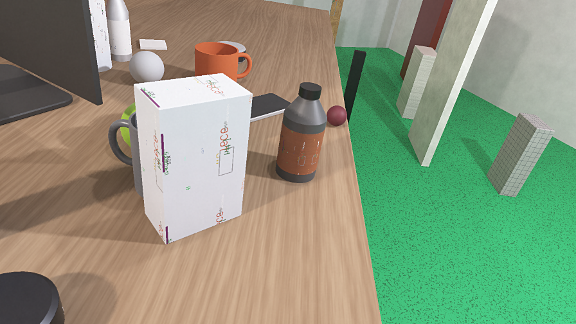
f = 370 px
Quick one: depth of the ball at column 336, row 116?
Somewhere near 27in.

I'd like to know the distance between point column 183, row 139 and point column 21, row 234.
Estimated: 8in.

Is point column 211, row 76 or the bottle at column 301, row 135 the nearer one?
Should be point column 211, row 76.

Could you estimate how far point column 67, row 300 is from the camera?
About 13in.

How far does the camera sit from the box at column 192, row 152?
The box at column 192, row 152 sits about 15in away.

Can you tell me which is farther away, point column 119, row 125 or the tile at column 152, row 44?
the tile at column 152, row 44

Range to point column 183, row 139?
Roughly 14in.

